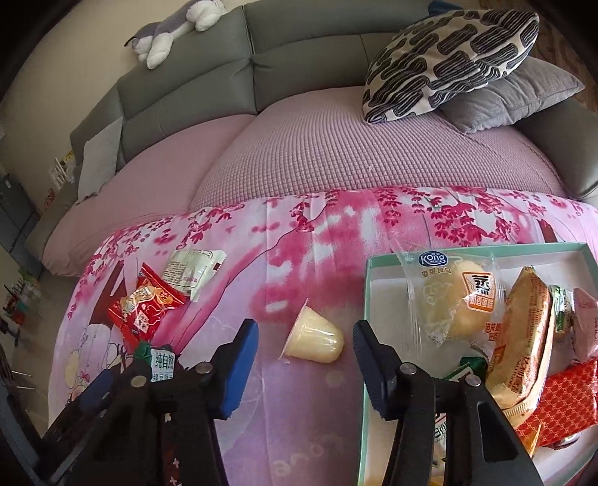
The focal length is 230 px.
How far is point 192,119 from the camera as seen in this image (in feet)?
2.244

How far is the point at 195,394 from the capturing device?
0.063 metres

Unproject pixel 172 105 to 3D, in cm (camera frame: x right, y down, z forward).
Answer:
(-53.9, -65.2, 66.3)

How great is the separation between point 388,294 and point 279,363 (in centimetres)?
10.2

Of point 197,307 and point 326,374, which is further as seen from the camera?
point 197,307

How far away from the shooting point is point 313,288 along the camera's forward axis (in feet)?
0.644

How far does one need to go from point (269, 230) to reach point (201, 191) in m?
0.229

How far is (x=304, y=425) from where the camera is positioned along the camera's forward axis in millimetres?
134

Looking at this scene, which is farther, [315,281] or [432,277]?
[315,281]

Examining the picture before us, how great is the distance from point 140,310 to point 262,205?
18.9 centimetres

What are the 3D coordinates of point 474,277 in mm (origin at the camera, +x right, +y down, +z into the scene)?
(104, 8, 112)

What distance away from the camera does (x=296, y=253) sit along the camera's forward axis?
0.221 meters

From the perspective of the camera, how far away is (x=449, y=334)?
115mm

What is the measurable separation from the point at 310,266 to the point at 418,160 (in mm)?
214

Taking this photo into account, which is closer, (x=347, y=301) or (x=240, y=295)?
(x=347, y=301)

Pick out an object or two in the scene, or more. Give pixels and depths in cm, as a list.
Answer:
- red packet (146, 308): 19.3 cm
- tipped jelly cup (314, 338): 14.5 cm
- snack-filled tray (368, 284): 15.8 cm

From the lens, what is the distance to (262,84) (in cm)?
61.6

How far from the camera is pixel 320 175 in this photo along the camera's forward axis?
0.296 metres
